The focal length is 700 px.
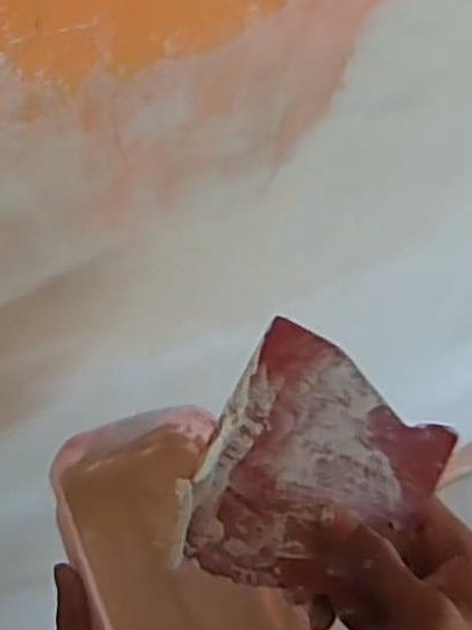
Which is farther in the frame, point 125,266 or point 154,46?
point 125,266

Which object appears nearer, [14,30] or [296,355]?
[14,30]

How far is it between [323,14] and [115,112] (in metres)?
0.104

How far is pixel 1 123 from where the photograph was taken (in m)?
0.279

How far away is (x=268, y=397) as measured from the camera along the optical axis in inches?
14.14

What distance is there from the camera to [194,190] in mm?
388

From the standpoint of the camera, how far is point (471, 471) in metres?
2.198

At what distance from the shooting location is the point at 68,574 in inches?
16.16

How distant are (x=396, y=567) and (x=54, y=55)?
0.264 m

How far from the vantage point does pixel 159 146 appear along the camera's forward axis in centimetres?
34.1

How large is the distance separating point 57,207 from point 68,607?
22.8 centimetres

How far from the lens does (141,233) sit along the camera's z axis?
1.303 ft

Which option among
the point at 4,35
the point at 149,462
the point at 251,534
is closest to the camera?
the point at 4,35

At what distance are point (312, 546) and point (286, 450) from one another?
46 millimetres

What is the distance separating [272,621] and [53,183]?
0.277 m

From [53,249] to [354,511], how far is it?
0.660 feet

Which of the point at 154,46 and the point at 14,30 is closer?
the point at 14,30

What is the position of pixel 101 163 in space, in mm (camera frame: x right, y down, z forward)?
(-65, -73, 329)

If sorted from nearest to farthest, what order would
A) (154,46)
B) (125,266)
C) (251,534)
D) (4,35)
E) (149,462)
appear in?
(4,35)
(154,46)
(251,534)
(125,266)
(149,462)

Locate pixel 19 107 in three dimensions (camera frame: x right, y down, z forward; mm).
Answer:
(-89, -85, 277)

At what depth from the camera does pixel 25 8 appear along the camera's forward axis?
242 mm

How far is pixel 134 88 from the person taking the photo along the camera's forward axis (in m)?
0.298

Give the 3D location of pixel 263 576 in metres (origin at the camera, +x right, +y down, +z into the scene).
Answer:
(0.012, 0.123, 0.350)
